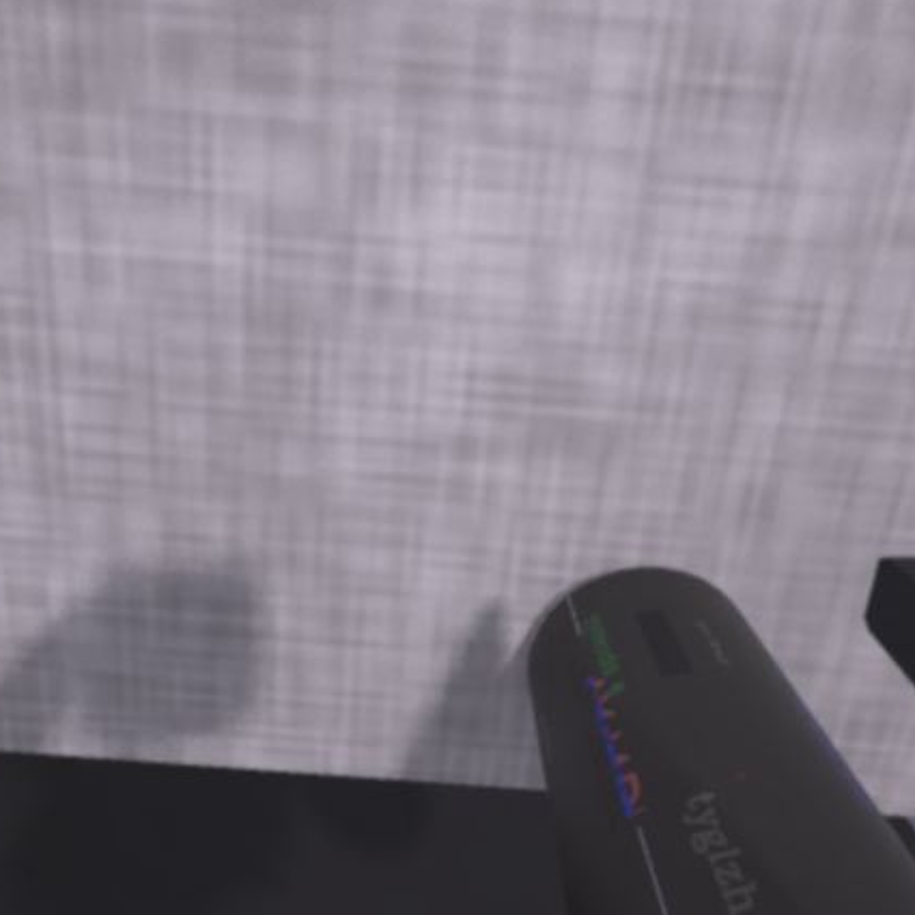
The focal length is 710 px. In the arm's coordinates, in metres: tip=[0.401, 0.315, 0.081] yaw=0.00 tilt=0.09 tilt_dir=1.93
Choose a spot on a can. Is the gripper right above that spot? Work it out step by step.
Can: pixel (715, 808)
Spot straight below the gripper: (433, 366)
Offset right in the picture ≈ 0.050 m
Offset up in the picture ≈ -0.059 m
Picture right, in the arm's axes = (cos(yaw), sin(yaw)) = (cos(0.00), sin(0.00)) = (1.000, 0.000)
Picture up, in the arm's axes = (-sin(yaw), cos(yaw)) = (0.000, 1.000)
Move = offset right × picture right + offset up × picture up = 0.050 × (1.000, 0.000) + (-0.059) × (0.000, 1.000) = (0.050, -0.059) m
Target = tip + move = (0.401, 0.315) + (0.050, -0.059) = (0.451, 0.256) m
Length of the move = √(0.050² + (-0.059)²) = 0.077 m
Lined up (within 0.02 m)? 0.077 ≥ 0.02, so no
